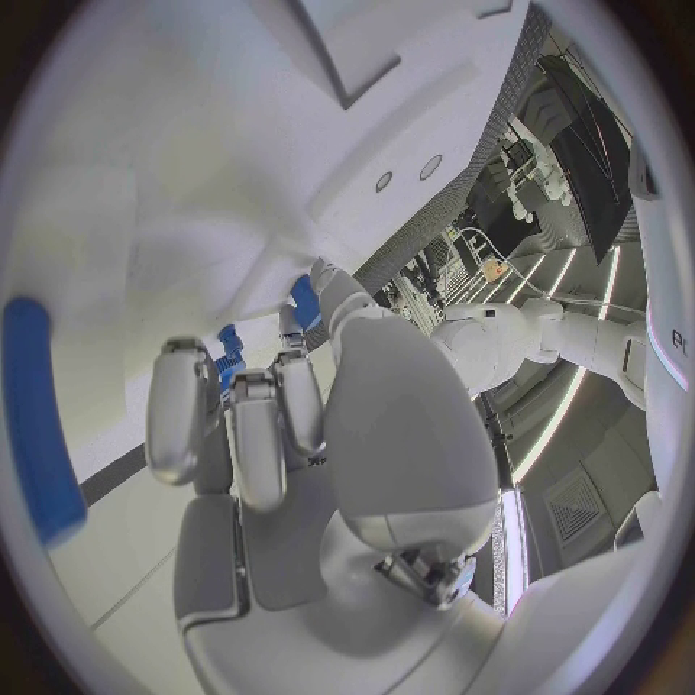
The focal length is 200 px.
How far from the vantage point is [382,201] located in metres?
0.126

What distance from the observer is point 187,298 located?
0.074 meters

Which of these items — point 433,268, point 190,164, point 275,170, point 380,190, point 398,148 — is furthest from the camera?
point 433,268

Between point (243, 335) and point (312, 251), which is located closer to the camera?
point (312, 251)

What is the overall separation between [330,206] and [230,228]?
0.170 ft

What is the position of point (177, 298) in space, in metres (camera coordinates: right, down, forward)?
(-0.073, -0.017, 0.068)

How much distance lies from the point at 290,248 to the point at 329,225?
0.085 feet

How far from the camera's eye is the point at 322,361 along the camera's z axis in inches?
53.24

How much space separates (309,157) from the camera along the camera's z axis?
64 millimetres

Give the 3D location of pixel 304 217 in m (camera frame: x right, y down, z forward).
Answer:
(-0.019, -0.054, 0.094)

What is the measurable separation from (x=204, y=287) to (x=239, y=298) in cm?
3.1

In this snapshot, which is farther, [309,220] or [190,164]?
[309,220]

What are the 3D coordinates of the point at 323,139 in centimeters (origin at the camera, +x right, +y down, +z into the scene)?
(-0.7, -6.5, 6.0)

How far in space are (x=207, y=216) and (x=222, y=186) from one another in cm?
1.1

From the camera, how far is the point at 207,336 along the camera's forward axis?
0.112m

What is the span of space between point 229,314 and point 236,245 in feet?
0.165

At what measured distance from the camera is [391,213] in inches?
6.11

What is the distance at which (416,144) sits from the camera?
84 mm

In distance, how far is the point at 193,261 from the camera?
0.205 ft

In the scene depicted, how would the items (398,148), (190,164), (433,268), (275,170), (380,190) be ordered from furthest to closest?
(433,268) > (380,190) > (398,148) > (275,170) > (190,164)

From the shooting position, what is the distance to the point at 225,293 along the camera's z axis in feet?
0.310

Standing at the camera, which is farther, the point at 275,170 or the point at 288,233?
the point at 288,233

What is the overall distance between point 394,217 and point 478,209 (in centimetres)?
368.5
